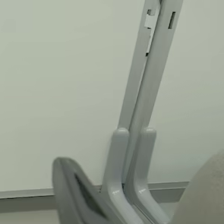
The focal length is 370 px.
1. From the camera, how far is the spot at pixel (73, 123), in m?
The depth is 0.868 metres.
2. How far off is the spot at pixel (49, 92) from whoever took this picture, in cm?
81.0 centimetres, roughly.
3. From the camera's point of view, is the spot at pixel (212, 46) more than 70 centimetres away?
Yes
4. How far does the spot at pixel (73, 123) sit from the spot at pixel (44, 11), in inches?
My estimate is 10.2 inches.
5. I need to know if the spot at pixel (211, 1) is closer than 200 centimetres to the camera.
Yes
